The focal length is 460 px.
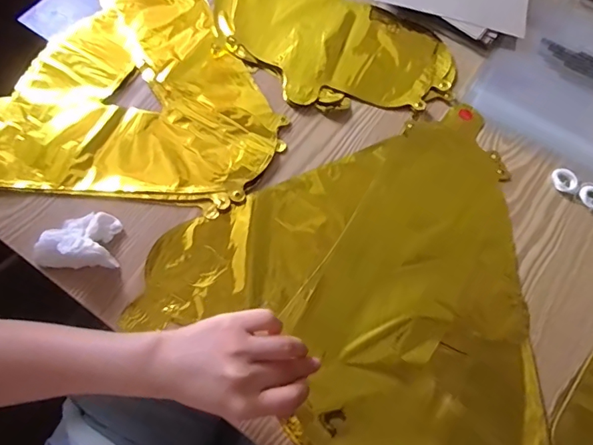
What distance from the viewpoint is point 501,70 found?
579 millimetres

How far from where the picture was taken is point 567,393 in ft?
1.430

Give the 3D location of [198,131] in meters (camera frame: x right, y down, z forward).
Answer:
(-0.110, -0.101, 0.505)

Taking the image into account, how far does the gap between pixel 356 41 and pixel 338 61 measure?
0.043m

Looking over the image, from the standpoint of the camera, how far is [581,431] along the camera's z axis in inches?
16.54

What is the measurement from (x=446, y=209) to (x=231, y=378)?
291mm

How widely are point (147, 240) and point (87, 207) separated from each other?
0.234ft

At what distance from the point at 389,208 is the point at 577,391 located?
9.45 inches

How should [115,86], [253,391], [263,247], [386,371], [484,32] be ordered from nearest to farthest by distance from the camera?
[253,391] < [386,371] < [263,247] < [115,86] < [484,32]

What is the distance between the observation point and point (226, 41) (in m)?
0.554

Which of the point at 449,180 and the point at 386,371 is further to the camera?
the point at 449,180

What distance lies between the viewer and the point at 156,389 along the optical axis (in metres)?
0.345

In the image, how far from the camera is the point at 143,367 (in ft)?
1.134

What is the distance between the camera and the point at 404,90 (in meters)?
0.552

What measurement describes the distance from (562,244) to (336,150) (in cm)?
25.7

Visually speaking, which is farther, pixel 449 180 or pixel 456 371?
pixel 449 180

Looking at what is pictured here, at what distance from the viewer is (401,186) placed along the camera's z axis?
0.498 metres

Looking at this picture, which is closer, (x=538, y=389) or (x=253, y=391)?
(x=253, y=391)

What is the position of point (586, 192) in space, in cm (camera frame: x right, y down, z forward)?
(31.5, -3.3, 51.7)

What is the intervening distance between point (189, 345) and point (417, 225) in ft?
0.859

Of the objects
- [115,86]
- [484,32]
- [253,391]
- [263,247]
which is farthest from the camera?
[484,32]

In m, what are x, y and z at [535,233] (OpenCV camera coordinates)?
(0.252, 0.012, 0.500)

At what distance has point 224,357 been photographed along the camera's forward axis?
1.085 feet
